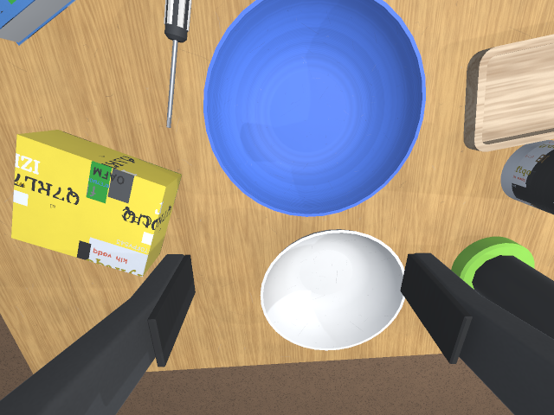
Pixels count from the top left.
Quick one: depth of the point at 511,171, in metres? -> Roughly 0.287 metres.
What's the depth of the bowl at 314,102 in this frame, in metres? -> 0.265 metres.
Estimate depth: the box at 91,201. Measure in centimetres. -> The camera is 25.0 centimetres from the box at 91,201.
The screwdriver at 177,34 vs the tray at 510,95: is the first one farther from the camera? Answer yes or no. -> no
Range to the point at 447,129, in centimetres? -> It's about 28.1 centimetres away.
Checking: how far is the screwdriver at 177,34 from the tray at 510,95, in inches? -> It's about 12.7 inches.
